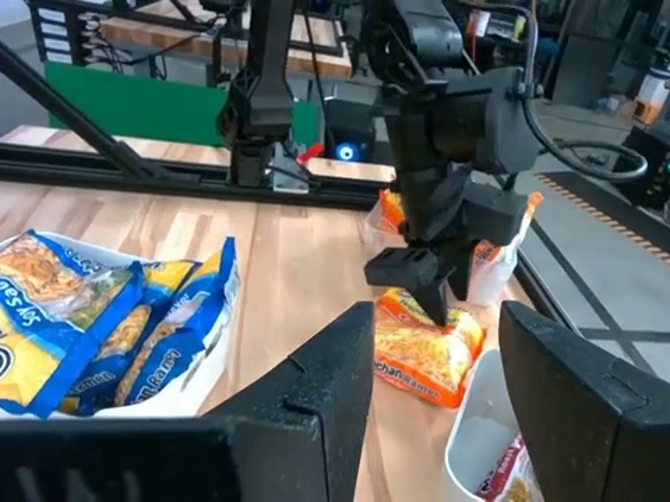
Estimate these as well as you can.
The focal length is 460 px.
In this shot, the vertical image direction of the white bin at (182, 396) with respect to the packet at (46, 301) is down.
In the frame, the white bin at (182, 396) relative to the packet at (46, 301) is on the right.
